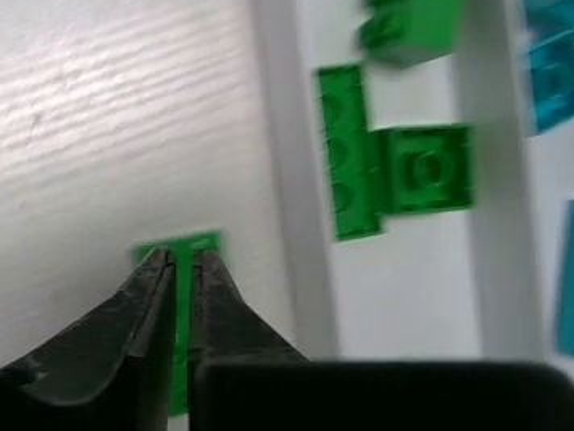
Direction to move the gripper sideways, away from the white tray located at (457, 283): left.
Keeping the gripper fixed, to line up with it the green brick located at (424, 162) would have to be pushed in this view to the left.
